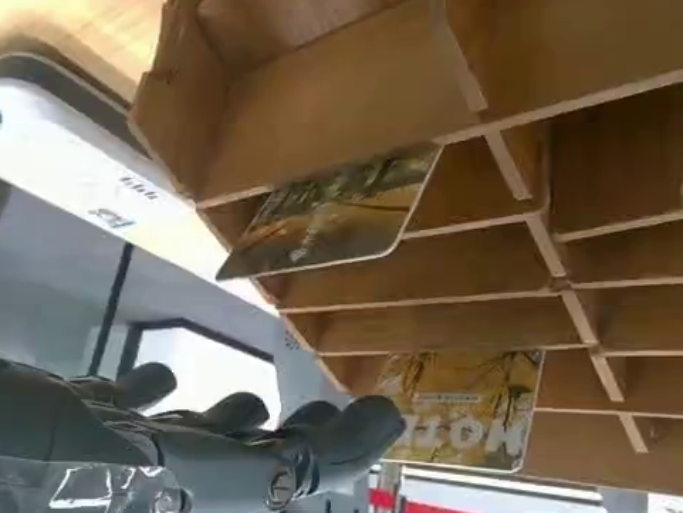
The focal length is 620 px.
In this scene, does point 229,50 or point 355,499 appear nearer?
point 229,50

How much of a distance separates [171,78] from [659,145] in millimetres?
138

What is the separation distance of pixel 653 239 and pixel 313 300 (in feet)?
0.334

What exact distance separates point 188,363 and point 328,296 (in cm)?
393.5

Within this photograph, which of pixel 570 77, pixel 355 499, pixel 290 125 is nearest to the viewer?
pixel 570 77

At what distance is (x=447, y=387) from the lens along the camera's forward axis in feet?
0.646

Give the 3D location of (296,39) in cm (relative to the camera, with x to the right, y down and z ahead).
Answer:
(-1.5, -7.0, 20.0)

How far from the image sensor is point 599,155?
15.9 centimetres

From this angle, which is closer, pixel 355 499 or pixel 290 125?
pixel 290 125

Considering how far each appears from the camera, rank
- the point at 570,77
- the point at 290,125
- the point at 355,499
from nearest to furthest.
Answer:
the point at 570,77, the point at 290,125, the point at 355,499

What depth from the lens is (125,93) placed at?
0.938ft

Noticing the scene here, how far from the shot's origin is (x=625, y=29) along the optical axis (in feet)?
0.428

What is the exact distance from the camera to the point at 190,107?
199 millimetres

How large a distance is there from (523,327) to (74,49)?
0.709ft

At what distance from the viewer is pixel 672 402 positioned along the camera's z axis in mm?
183

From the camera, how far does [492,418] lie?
18.1cm

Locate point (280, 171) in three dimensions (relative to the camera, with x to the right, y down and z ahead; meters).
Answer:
(-0.018, -0.025, 0.177)

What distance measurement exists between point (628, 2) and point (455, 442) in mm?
118

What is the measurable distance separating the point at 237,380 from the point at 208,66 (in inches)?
161.44

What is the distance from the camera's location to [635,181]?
15.1cm

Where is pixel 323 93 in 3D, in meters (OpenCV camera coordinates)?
(-0.006, -0.048, 0.182)

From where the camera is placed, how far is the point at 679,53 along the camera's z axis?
12.1 cm

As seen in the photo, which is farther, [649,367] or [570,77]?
[649,367]
